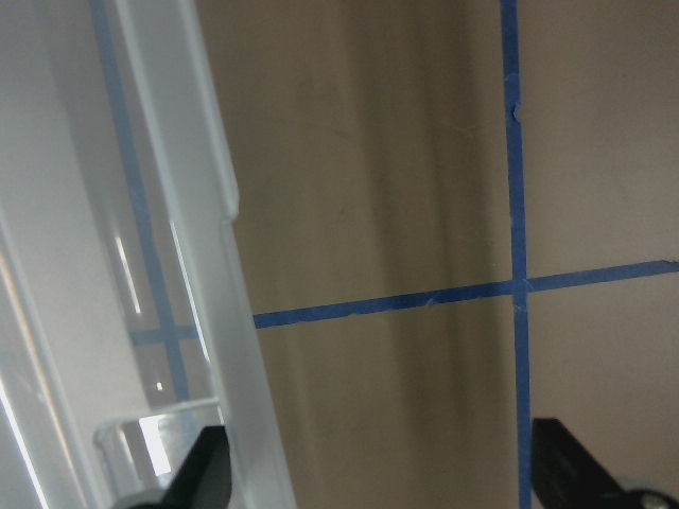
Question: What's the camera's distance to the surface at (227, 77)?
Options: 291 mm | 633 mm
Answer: 291 mm

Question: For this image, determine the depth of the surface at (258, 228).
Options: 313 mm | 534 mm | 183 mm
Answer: 313 mm

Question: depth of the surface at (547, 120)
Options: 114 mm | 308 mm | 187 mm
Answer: 308 mm

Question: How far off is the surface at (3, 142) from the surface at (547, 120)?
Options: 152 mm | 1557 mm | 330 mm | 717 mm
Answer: 330 mm

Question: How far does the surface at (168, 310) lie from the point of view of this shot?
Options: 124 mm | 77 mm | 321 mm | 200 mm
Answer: 321 mm

